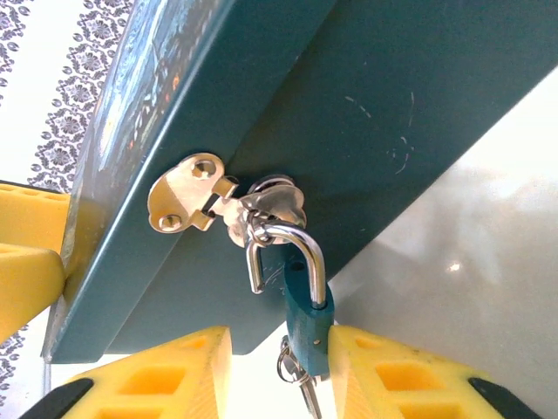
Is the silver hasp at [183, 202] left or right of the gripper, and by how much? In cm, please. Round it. Lining my fingers up with the silver hasp at [183, 202] takes a sideways move of 2 cm to the left.
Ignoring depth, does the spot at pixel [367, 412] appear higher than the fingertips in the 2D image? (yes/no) No.
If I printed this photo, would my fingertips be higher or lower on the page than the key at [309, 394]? The fingertips are higher in the photo.
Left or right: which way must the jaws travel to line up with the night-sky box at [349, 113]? Relative to the end effector, the night-sky box at [349, 113] falls on the right.
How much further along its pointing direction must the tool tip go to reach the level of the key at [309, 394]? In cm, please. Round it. Counting only the direction the gripper points, the key at [309, 394] is ahead of the jaw tips by 1 cm.
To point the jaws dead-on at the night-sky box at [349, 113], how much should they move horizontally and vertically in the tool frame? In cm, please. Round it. The sideways and vertical offset from the gripper's axis to the night-sky box at [349, 113] is 1 cm to the right and 6 cm up.
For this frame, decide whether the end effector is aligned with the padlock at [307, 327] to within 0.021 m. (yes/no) Yes
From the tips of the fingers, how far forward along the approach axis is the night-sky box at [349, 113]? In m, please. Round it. For the fingertips to be even with the night-sky box at [349, 113], the arm must advance 0.01 m.
